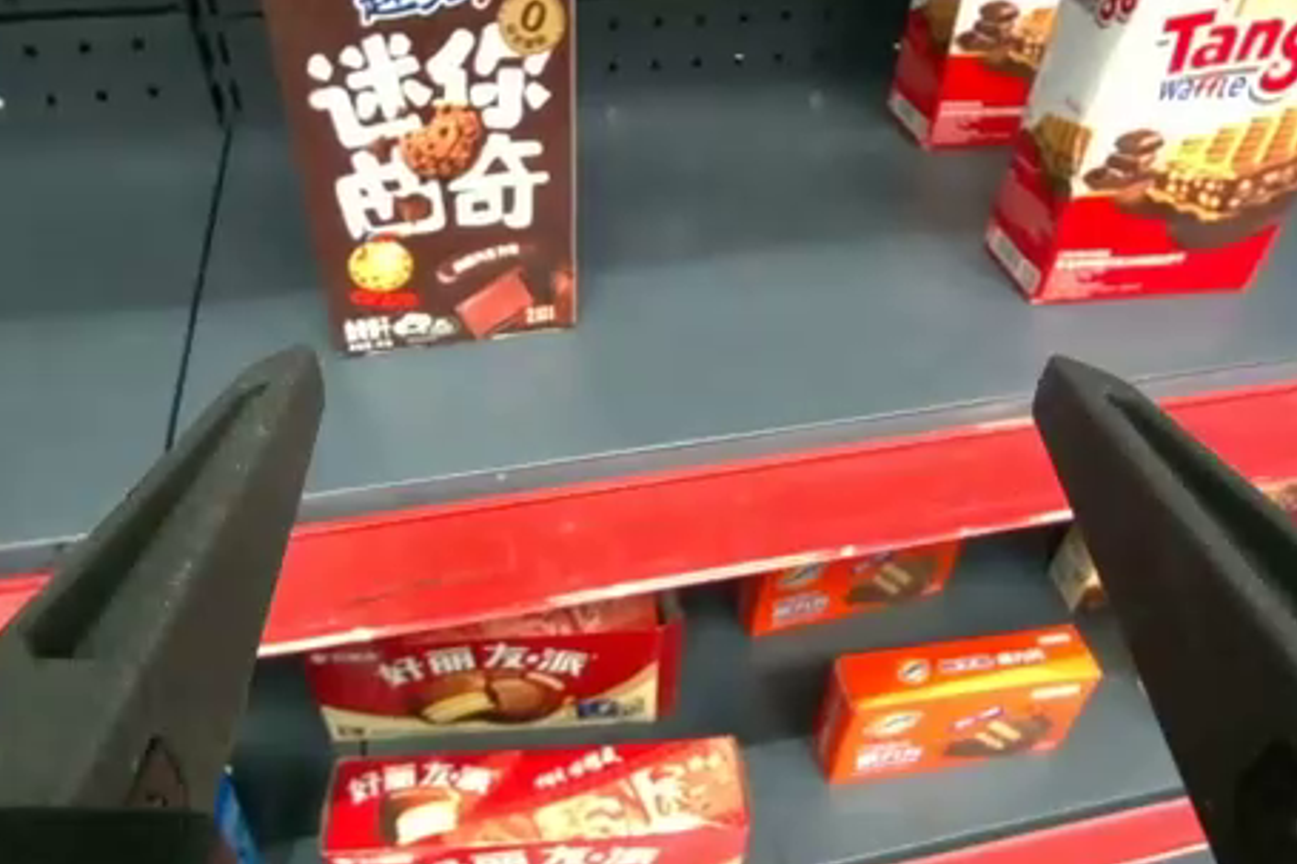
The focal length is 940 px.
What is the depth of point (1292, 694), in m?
0.075
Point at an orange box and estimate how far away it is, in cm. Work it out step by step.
Position in the image: (962, 702)
Endpoints: (823, 721), (1092, 685)
Span in the image = √((1092 − 823)² + (721 − 685)²) = 271 px
Real span ≈ 14.7 cm
Distance = focal length × real span ÷ span in the image = 940 × 14.7 ÷ 271 = 51.0 cm
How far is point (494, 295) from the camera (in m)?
0.298
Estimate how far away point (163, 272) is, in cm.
35.4
